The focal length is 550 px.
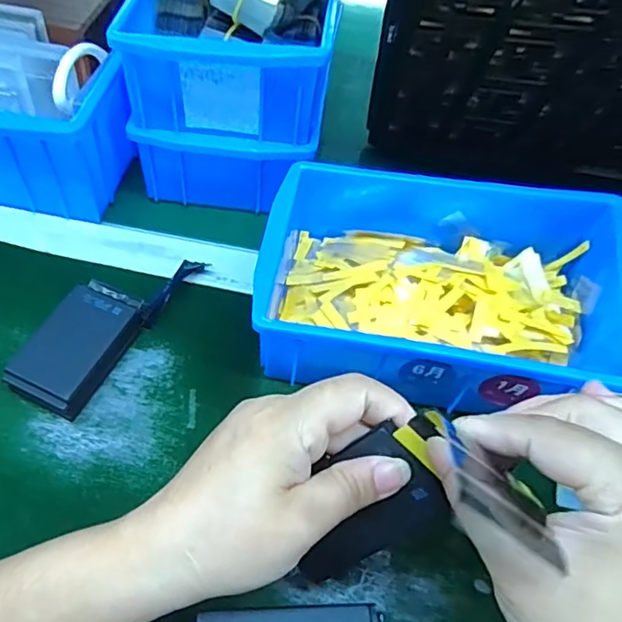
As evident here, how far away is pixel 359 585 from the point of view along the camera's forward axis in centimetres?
27.1

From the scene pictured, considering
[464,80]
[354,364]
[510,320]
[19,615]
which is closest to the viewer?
[19,615]

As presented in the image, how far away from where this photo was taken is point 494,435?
0.204 meters

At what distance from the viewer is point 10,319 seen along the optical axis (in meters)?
0.353

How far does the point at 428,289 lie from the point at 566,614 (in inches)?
8.48

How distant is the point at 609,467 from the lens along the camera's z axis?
179 mm

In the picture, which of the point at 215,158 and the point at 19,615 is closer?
the point at 19,615

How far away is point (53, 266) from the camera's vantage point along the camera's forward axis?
384 millimetres

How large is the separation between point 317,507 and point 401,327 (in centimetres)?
17.1

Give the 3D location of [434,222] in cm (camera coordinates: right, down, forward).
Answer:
(7.7, -5.3, 40.2)

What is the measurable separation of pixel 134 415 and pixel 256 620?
0.499ft

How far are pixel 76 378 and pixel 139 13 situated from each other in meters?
0.245

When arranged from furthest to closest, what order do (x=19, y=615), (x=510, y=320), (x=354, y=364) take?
(x=510, y=320)
(x=354, y=364)
(x=19, y=615)

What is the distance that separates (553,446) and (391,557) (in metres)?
0.132

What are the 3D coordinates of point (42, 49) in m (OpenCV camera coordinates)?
(-0.206, -0.193, 0.432)

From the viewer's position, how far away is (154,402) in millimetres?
327

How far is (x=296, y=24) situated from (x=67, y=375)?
0.267 metres

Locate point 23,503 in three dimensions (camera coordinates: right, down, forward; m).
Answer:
(-0.163, 0.108, 0.273)

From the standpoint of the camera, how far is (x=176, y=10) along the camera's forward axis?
15.91 inches

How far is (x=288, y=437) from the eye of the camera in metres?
0.195

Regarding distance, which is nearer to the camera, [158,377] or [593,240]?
[158,377]

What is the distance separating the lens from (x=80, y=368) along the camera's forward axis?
0.307 meters

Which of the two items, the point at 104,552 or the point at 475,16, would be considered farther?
the point at 475,16
